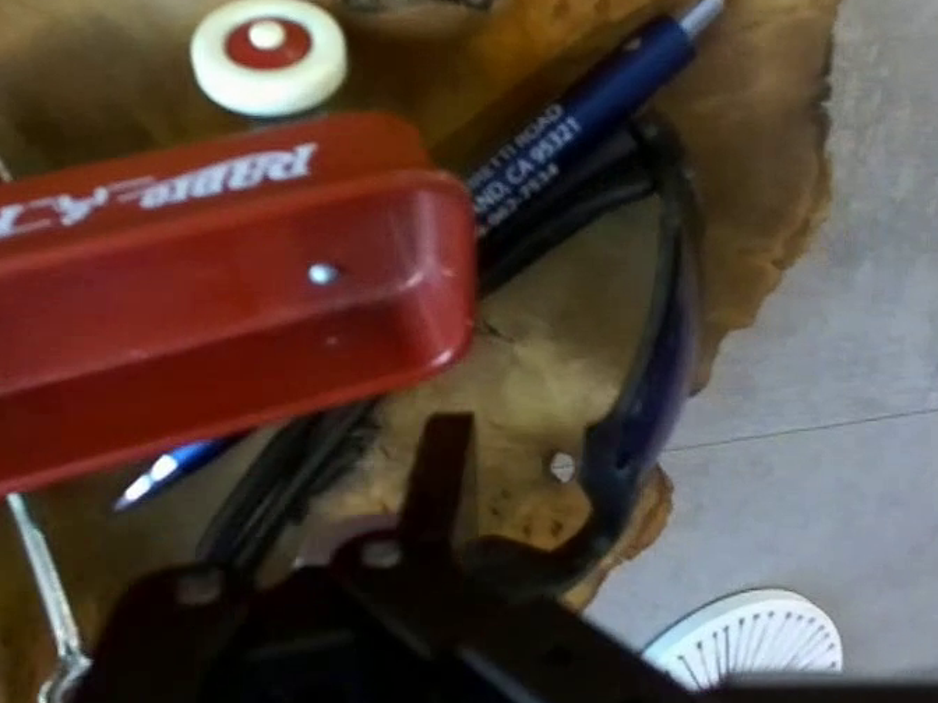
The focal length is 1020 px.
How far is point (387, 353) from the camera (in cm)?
14.9
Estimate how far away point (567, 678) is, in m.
0.087
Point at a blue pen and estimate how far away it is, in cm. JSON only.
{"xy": [612, 92], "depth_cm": 17.0}
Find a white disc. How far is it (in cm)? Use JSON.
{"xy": [277, 92], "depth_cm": 13.5}
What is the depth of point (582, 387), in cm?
19.7
